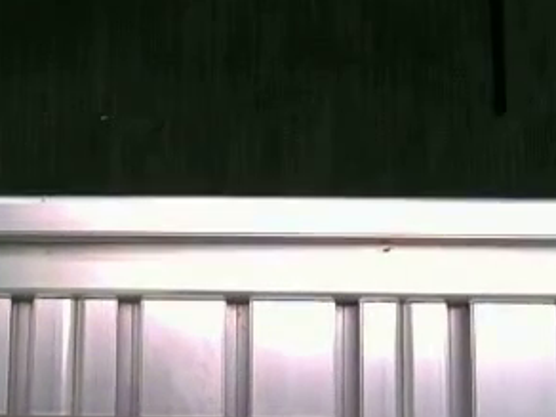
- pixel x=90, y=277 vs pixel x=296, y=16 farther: pixel x=296, y=16
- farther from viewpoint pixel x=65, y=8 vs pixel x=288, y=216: pixel x=65, y=8
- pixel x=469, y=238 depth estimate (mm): 278
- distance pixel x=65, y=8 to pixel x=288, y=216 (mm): 898
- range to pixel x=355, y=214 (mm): 274
